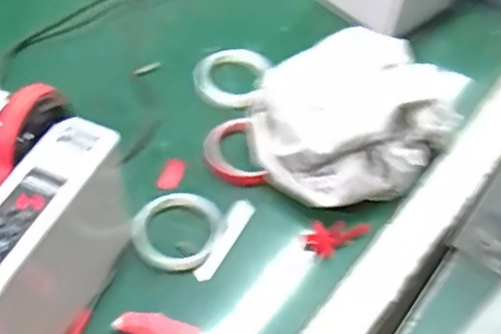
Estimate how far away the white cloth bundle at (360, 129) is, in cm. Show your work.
Edges: (251, 118), (461, 118)
Real span ≈ 22.3 cm
Apparent span = 461 − 251 = 210 px
Focal length ≈ 640 px
Depth = focal length × real span / apparent span = 640 × 22.3 / 210 = 68.0 cm
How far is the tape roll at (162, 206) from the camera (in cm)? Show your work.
Edges: (130, 232), (223, 232)
Real span ≈ 9.4 cm
Apparent span = 223 − 130 = 93 px
Depth = focal length × real span / apparent span = 640 × 9.4 / 93 = 64.7 cm
